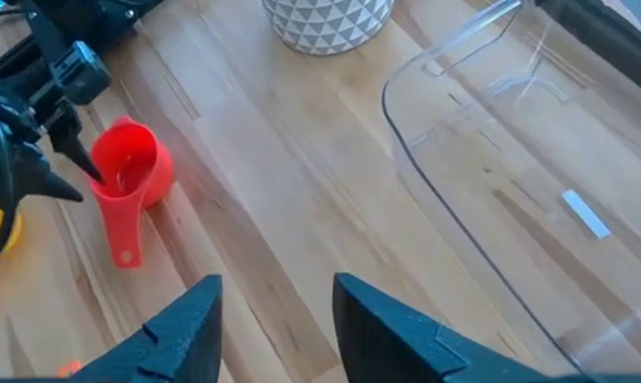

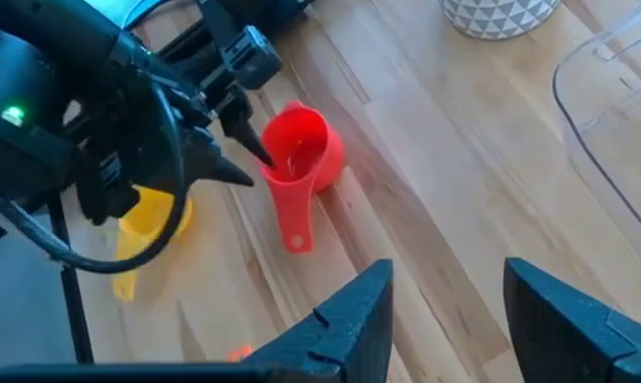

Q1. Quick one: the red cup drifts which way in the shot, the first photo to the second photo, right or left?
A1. right

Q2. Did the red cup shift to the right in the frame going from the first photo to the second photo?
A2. yes

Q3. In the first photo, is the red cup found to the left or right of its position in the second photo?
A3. left

